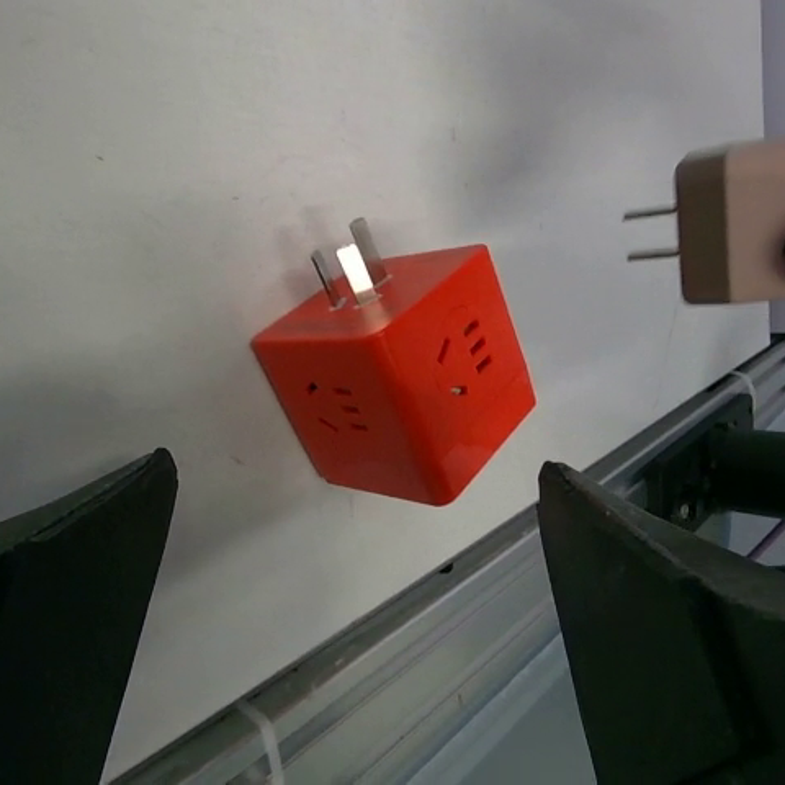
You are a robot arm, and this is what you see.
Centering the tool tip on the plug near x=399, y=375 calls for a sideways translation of 1.1 centimeters right.
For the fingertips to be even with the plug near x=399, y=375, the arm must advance 3.0 centimeters.
